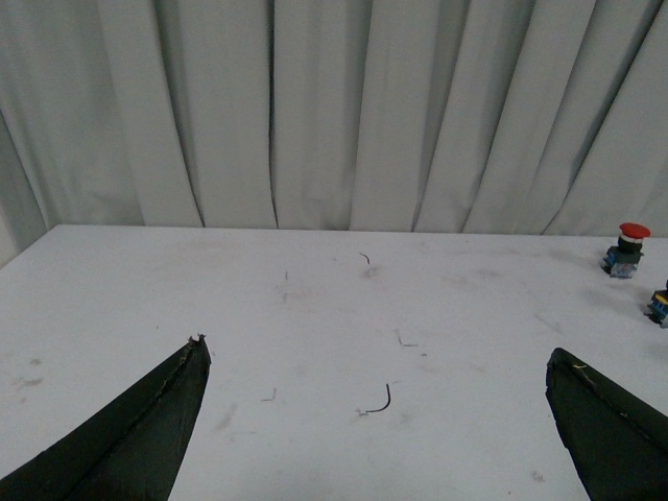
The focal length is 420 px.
[request] Which is farther from the spot the photo was taken from, pixel [180, 403] or pixel [379, 78]?
[reply] Pixel [379, 78].
[request] Where along the depth axis is pixel [85, 446], counting from the camera? A rough figure will do.
[reply] 6cm.
[request] As seen in the photo, which lies farther from the camera: pixel [431, 99] or pixel [579, 426]?
[reply] Pixel [431, 99].
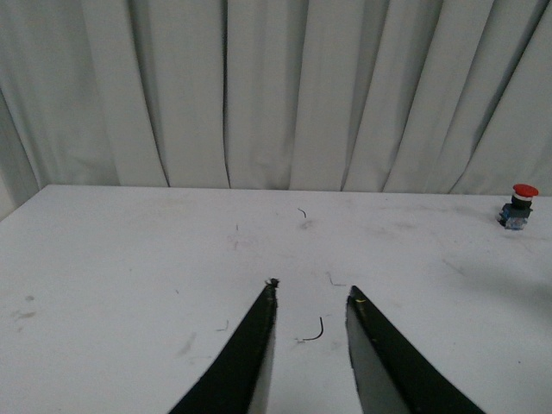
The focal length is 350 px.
[request] Where along the depth axis is pixel [328, 165], counting from the camera? A rough figure will do.
[reply] 66cm.
[request] As seen in the photo, which lies farther from the camera: the red-capped button @ [517, 207] or pixel [423, 306]?
[reply] The red-capped button @ [517, 207].
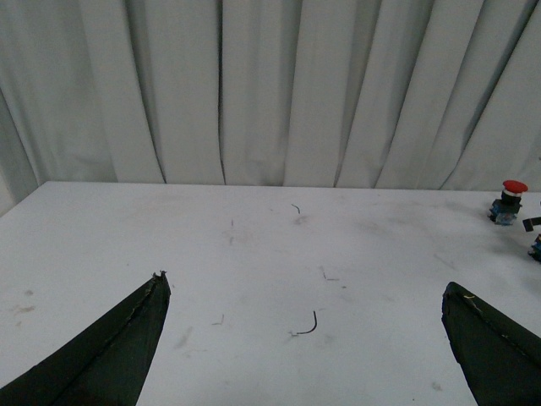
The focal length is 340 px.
[request] Where along the depth axis is the red-capped button @ [510, 199], counting from the camera? A rough figure will do.
[reply] 59cm.
[request] As seen in the photo, which lies farther from the camera: pixel [265, 198] or pixel [270, 301]?
[reply] Pixel [265, 198].
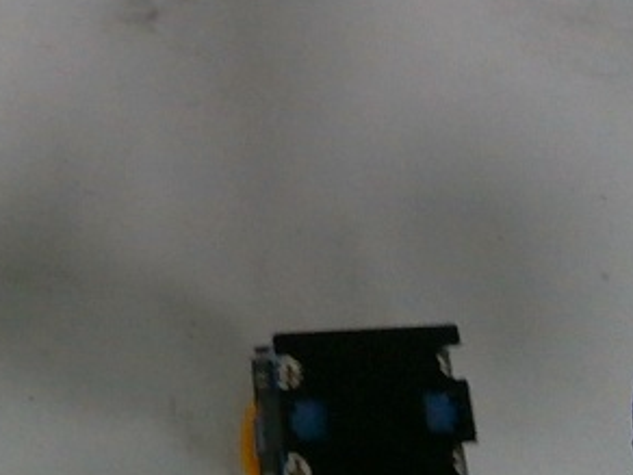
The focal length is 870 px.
[request] Where along the depth axis is the button @ [367, 421], counting from the camera? A rough figure will do.
[reply] 15cm.
